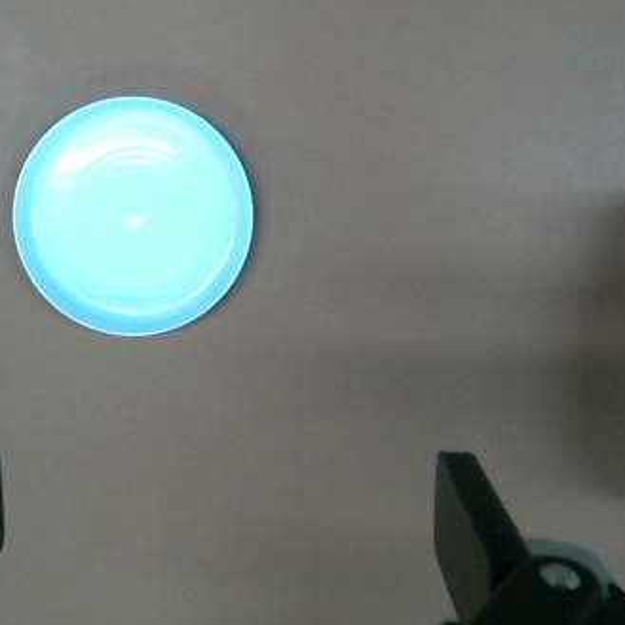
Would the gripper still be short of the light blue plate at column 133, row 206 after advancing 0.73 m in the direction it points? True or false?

False

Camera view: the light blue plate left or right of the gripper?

My answer: left.

